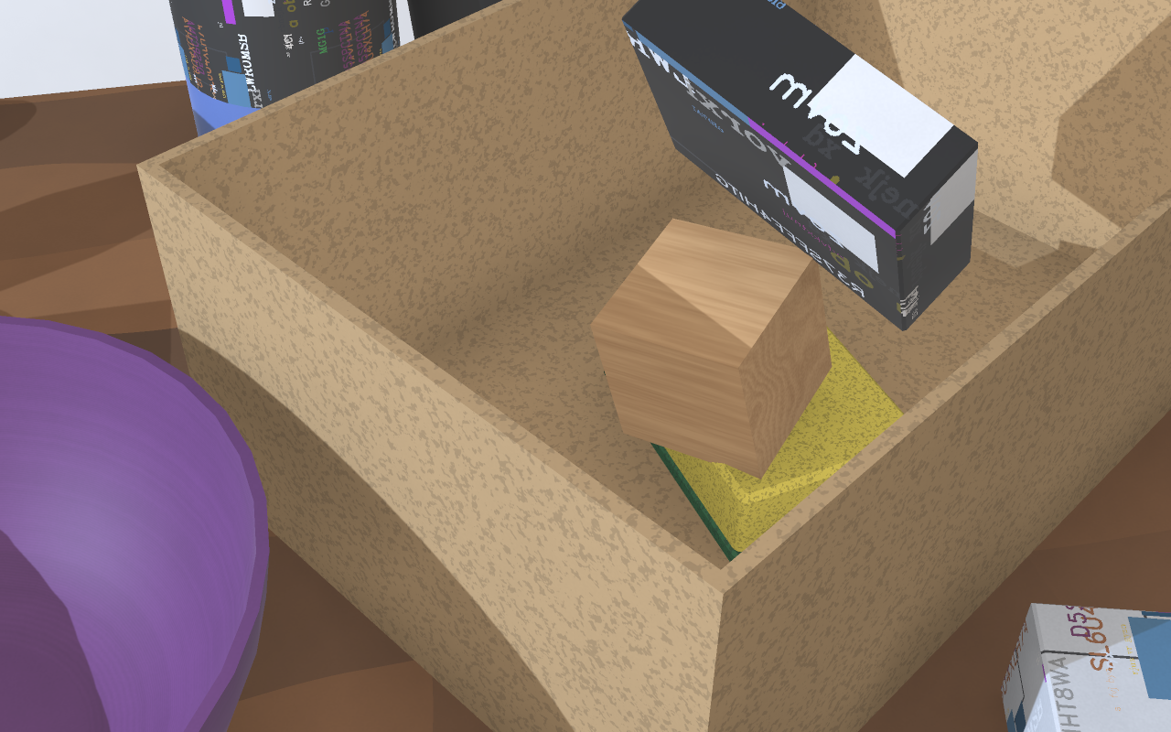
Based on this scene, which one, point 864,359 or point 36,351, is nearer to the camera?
point 36,351

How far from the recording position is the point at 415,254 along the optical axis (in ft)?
1.462

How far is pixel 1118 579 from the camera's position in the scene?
40.7 cm

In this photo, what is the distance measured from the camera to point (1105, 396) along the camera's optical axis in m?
0.388

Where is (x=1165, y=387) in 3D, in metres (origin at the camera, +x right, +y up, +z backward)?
(0.187, -0.007, -0.439)

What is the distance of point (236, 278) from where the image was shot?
0.344 m

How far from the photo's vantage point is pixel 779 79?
31.7cm

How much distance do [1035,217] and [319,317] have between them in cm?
31.5

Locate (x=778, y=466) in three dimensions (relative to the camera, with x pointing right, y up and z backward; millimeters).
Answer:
(56, -29, -394)

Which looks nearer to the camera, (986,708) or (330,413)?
(330,413)

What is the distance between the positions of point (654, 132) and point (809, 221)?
0.558 ft

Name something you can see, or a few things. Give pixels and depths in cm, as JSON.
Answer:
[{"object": "cube", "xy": [715, 345], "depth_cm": 36.5}]

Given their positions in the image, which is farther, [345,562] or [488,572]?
[345,562]

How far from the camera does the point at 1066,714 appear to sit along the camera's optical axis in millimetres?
326

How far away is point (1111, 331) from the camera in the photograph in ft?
1.177

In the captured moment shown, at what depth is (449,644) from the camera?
14.15 inches

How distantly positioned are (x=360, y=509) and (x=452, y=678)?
54 mm

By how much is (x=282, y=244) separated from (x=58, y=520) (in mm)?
102
